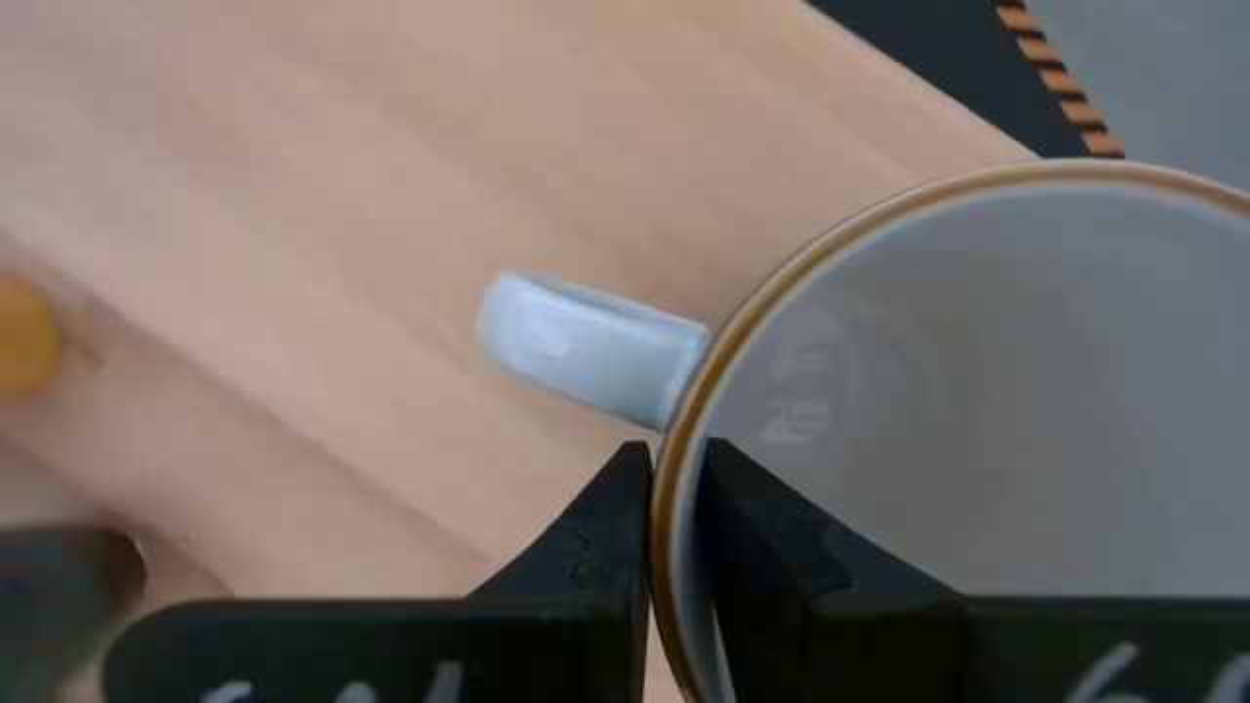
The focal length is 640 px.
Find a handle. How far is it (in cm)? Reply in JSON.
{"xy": [600, 348], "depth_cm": 9.9}
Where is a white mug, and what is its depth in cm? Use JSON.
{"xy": [973, 370], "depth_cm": 12.4}
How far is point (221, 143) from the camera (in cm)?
19.7
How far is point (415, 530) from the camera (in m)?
0.364
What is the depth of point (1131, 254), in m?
0.097
